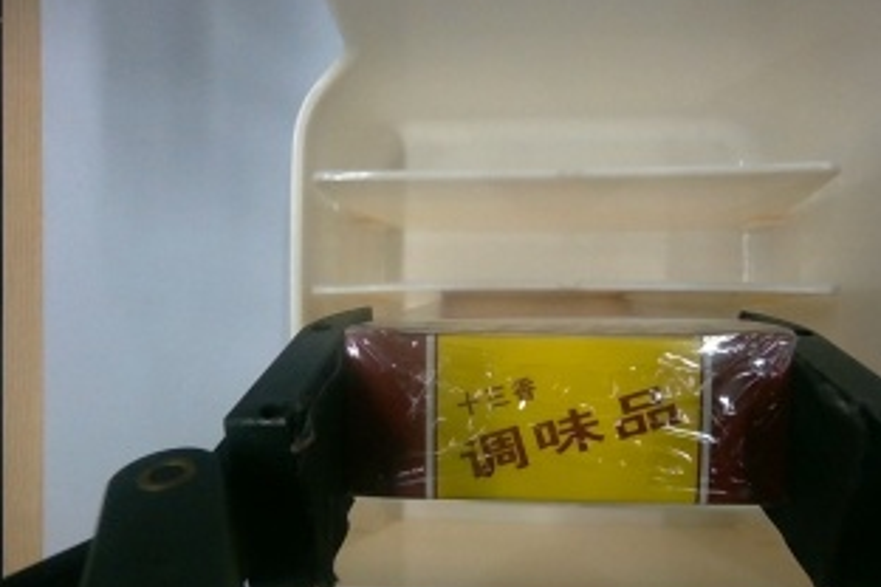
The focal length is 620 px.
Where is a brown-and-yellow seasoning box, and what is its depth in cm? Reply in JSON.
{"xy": [625, 410], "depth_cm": 8.1}
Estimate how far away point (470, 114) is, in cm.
19.5
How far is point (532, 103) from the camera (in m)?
0.189
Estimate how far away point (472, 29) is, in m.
0.148
